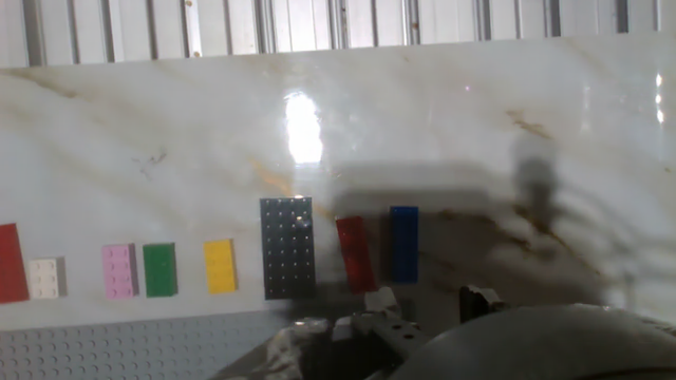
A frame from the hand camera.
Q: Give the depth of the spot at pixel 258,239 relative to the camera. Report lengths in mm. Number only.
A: 300
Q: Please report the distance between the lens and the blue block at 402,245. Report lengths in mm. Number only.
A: 298
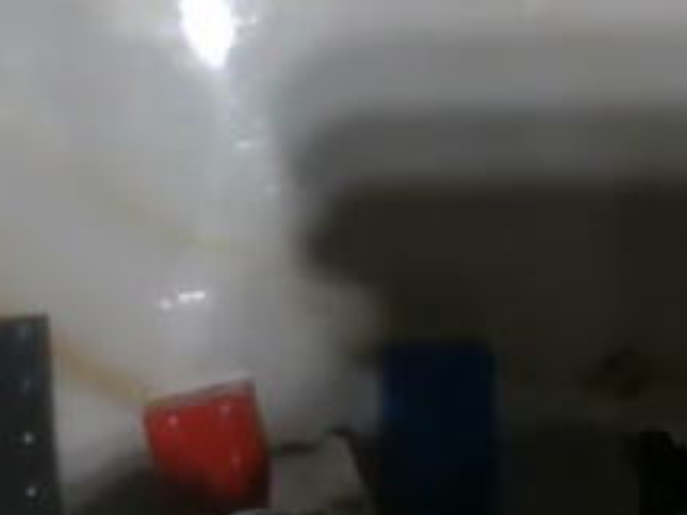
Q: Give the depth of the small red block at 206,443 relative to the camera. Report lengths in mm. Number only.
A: 216
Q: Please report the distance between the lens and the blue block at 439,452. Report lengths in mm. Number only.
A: 218
